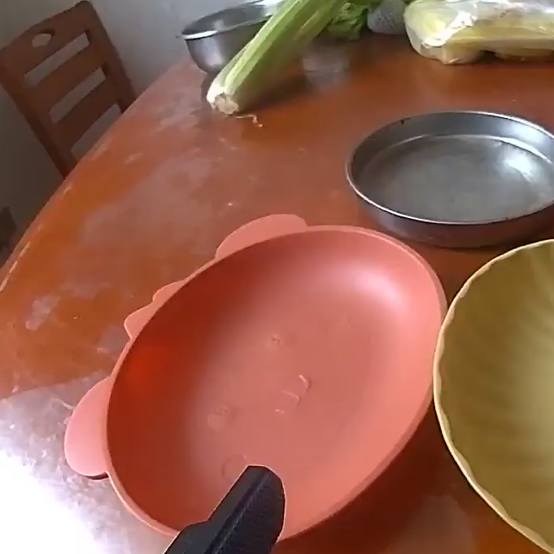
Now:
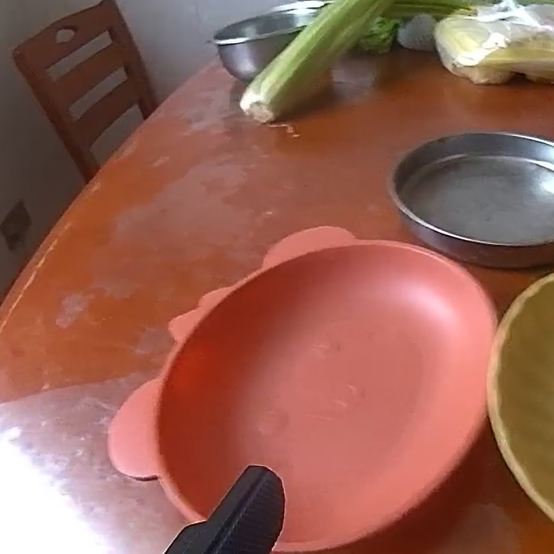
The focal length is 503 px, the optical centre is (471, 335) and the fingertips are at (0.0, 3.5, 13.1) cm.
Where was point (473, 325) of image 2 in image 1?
[421, 307]
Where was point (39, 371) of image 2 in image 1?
[10, 375]
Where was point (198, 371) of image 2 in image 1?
[150, 367]
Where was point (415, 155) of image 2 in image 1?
[373, 138]
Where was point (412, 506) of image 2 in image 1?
[351, 499]
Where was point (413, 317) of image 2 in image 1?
[362, 302]
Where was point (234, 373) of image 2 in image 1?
[186, 368]
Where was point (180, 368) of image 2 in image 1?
[130, 365]
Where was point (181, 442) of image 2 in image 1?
[129, 440]
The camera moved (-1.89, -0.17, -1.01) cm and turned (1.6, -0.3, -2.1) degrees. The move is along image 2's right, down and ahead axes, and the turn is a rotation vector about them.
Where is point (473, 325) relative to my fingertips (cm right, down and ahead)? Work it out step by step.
In image 1: (421, 307)
Lens distortion: small
Corrected for the turn = (421, 307) rotated by (-1.6, 0.3, 2.1) degrees = (425, 319)
Disparity in x = 425 - 473 = -48 px
Pixels from centre = 425 - 471 = -46 px
Depth = (focal length * move right - pixels from centre * move ahead) / disparity = (503 * (-1.89) - (-46) * (-1.01)) / (-48) = (-950.67 - 46.46) / (-48) = -997.13 / (-48) = 20.8 cm
Right of the camera = (x - centre x) * depth / focal length = (473 - 471) * 20.8 / 503 = 0.1 cm
Down from the camera = (y - centre y) * depth / focal length = (325 - 335) * 20.8 / 503 = -0.4 cm
Offset = (right, down, depth) - fingertips = (0.1, -0.4, 20.8) - (0.0, 3.5, 13.1) = (0.1, -3.9, 7.7) cm
Would the fingertips close on that exact spot? no
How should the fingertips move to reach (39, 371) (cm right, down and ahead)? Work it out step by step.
In image 1: (10, 375)
Lens distortion: too large to triangulate
Estimated depth ≈ 21.0 cm
Right of the camera ≈ -25.0 cm
Down from the camera ≈ 2.1 cm
Offset = (right, down, depth) - fingertips = (-25.0, 2.1, 21.0) - (0.0, 3.5, 13.1) = (-25.0, -1.4, 7.9) cm
Would the fingertips close on that exact spot? no
